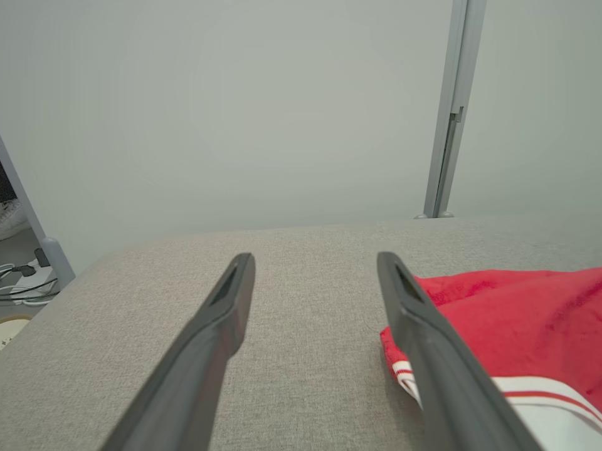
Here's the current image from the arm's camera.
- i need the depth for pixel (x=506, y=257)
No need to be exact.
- Pixel (x=506, y=257) sits 14 inches from the camera.
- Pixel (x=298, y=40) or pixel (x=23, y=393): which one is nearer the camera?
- Checking pixel (x=298, y=40) against pixel (x=23, y=393), the one with less depth is pixel (x=23, y=393).
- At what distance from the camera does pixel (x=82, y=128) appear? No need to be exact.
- From the lens, pixel (x=82, y=128) is about 27 inches away.
